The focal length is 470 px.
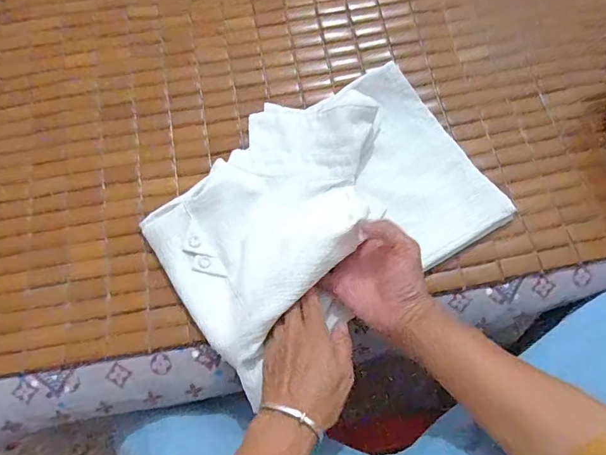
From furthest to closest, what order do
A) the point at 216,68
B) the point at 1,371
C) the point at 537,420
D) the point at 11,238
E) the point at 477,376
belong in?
the point at 216,68, the point at 11,238, the point at 1,371, the point at 477,376, the point at 537,420

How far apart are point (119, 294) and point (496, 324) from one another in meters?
0.403

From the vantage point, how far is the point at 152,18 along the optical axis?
2.093 ft

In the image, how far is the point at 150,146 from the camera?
0.568 metres

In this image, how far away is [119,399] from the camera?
0.483m

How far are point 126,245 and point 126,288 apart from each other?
0.162 ft

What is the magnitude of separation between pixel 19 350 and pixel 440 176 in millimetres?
484

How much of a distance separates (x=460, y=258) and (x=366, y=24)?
34.9cm

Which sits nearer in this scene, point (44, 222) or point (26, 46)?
point (44, 222)

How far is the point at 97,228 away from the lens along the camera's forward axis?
53.5 cm

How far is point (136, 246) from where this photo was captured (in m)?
0.528

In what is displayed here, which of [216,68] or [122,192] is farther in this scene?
[216,68]

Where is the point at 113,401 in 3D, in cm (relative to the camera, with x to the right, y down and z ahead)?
(-19.2, 17.6, 48.2)

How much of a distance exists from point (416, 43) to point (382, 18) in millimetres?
63

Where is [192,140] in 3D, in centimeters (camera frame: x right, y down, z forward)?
(-13.3, -10.5, 57.7)

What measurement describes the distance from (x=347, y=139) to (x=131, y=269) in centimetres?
27.5

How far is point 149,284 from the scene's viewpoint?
20.15 inches

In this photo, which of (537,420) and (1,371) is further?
(1,371)

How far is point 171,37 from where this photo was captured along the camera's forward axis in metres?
0.624

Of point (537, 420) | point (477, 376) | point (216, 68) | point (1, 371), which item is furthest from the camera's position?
point (216, 68)

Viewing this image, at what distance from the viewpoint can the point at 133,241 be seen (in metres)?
0.530

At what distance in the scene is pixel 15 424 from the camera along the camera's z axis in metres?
0.471

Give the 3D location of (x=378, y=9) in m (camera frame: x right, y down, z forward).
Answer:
(0.103, -0.294, 0.632)
